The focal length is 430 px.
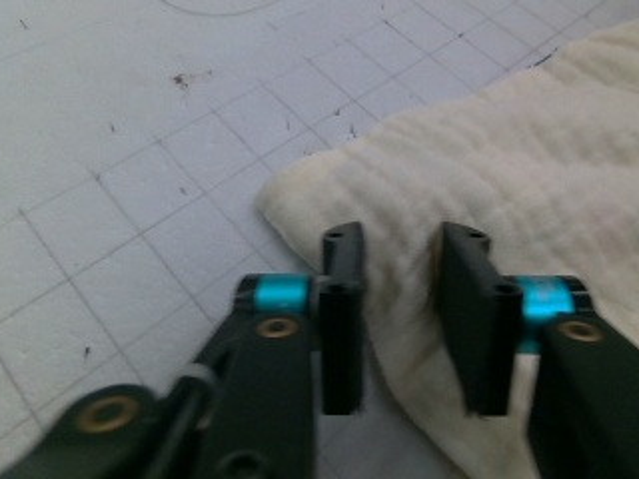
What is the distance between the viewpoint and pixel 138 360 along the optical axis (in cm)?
10.3

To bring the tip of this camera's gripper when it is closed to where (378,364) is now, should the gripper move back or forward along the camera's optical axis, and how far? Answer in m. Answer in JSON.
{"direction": "back", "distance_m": 0.021}

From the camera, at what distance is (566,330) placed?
67 mm

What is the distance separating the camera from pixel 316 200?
106 mm

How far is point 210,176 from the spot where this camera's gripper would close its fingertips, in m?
0.061

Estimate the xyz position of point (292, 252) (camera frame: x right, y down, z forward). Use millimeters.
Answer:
(-6, 3, 103)

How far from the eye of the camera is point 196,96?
14.5 cm

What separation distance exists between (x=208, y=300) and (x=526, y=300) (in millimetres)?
74

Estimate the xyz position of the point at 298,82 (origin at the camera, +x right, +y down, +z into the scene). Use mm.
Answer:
(-7, -55, 151)

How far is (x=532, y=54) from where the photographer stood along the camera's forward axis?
16.9cm

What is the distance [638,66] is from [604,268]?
10.3 centimetres

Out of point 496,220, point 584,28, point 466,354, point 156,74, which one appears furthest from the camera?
point 584,28

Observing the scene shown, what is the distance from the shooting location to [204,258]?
0.383 ft

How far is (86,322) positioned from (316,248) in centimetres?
5.8

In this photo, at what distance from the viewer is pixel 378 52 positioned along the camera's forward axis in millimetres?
162

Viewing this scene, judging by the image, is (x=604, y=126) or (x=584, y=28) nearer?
(x=604, y=126)

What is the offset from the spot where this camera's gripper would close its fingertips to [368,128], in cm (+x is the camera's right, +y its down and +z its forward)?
(-0.5, -4.2, 2.9)

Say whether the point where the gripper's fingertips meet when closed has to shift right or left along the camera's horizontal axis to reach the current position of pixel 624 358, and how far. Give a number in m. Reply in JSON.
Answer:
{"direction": "right", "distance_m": 0.024}

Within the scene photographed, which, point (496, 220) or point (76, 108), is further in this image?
point (76, 108)

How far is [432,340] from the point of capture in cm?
9.2

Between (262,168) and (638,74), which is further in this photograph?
(638,74)

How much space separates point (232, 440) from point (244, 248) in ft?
0.236

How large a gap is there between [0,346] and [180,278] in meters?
0.040

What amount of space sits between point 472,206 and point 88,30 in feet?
0.472

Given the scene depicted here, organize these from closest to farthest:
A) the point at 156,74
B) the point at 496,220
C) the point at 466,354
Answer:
the point at 466,354
the point at 496,220
the point at 156,74

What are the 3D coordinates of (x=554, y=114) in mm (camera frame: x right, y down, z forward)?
(76, -41, 134)

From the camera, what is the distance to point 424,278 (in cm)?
9.7
